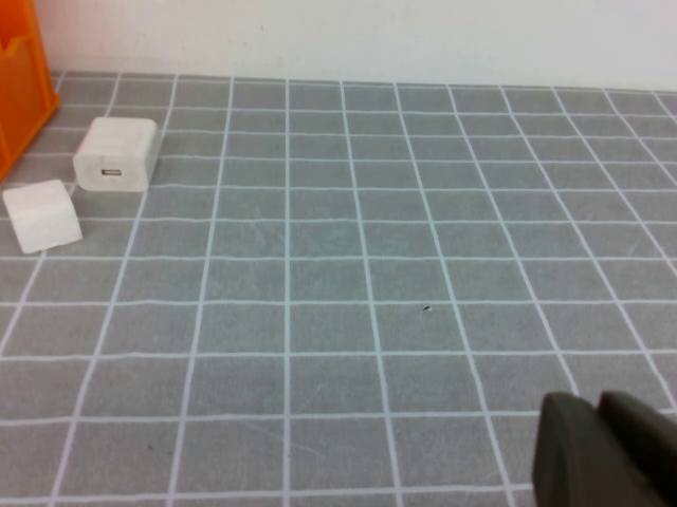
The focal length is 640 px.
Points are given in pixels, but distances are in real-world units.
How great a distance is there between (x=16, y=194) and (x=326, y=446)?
0.758 ft

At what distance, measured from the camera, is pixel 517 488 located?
0.926ft

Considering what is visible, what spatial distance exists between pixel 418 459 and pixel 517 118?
34.2cm

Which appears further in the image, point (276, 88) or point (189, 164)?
point (276, 88)

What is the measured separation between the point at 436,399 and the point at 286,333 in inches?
3.35

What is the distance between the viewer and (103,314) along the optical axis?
34.3 cm

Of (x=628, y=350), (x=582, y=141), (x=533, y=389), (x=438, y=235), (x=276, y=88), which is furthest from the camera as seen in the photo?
(x=276, y=88)

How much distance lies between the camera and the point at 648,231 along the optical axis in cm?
42.9

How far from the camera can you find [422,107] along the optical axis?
54.0cm

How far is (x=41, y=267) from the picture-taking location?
36.7cm

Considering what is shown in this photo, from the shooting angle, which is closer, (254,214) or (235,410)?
(235,410)

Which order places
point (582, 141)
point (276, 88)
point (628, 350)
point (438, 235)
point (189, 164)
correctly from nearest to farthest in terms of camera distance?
point (628, 350) < point (438, 235) < point (189, 164) < point (582, 141) < point (276, 88)

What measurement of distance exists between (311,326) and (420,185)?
0.519 ft

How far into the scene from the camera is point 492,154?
48.9 cm

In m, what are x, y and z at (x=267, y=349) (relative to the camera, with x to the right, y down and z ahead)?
(-0.036, 0.042, 0.331)

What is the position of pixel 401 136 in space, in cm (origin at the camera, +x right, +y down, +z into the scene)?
(5.1, -10.2, 50.1)

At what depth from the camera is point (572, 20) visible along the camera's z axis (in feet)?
1.794

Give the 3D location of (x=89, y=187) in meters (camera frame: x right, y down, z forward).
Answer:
(-0.161, -0.052, 0.422)

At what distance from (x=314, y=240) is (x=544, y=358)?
15.2cm

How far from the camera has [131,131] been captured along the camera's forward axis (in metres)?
0.431

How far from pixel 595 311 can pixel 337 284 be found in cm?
14.7

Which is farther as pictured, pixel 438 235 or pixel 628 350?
pixel 438 235

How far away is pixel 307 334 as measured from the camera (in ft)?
1.119
